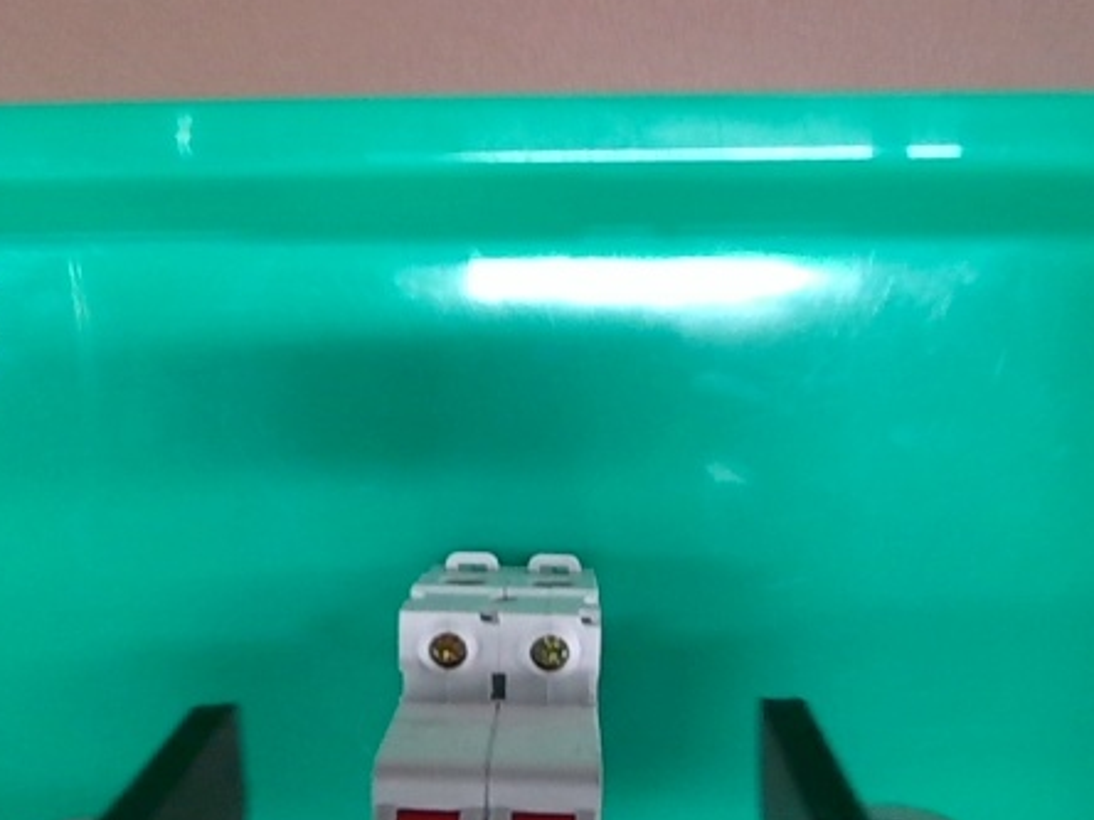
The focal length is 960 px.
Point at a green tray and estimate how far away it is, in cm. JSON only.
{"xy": [920, 410], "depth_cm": 20.4}
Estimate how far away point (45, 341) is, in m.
0.206
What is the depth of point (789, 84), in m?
0.202
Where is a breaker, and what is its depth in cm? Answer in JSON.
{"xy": [489, 762], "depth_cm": 15.0}
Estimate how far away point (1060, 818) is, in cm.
21.0
